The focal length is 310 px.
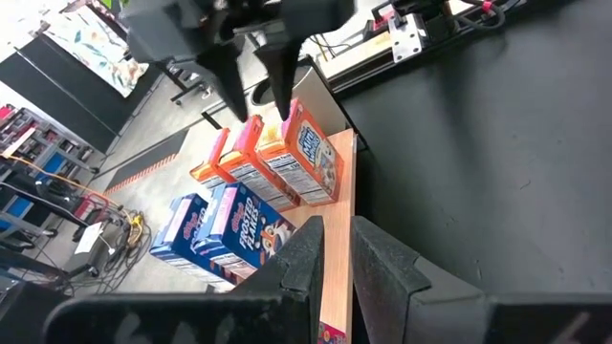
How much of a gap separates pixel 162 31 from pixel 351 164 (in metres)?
0.290

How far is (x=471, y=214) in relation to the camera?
0.338 metres

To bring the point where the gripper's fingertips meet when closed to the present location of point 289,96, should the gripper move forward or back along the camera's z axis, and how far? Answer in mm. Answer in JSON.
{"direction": "forward", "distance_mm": 162}

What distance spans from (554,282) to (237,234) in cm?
28.4

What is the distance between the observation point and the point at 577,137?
323 mm

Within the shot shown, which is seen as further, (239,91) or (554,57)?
(554,57)

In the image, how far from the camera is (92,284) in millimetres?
2636

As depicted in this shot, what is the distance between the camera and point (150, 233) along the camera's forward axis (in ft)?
8.543

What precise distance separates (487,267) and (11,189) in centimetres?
329.2

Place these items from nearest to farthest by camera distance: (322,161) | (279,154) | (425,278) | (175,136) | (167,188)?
(425,278) < (279,154) < (322,161) < (167,188) < (175,136)

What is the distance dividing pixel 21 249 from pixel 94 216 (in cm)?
114.1

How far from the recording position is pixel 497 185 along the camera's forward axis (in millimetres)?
340

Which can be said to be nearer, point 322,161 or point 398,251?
point 398,251

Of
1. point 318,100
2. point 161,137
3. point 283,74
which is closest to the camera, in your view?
point 283,74

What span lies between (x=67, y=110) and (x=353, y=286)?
18.333ft

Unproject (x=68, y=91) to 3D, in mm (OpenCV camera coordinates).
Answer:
(-3552, -1236, 4524)

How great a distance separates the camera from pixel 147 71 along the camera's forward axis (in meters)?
5.513

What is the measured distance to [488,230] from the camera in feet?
1.043

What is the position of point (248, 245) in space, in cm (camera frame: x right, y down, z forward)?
(-6.0, 7.0, 30.7)

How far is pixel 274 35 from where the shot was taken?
228 millimetres

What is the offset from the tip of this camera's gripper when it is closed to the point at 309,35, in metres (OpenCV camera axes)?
(-0.010, -0.113, 0.098)

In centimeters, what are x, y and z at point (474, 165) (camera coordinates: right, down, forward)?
(19.9, -1.1, 37.0)

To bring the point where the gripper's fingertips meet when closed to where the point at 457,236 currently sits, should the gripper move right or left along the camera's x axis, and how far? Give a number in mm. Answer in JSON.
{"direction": "right", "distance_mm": 150}

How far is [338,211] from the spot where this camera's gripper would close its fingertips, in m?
0.280

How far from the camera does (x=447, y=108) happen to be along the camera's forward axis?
1.478 feet

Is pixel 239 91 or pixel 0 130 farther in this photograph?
pixel 0 130

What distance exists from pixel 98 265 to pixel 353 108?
10.145ft
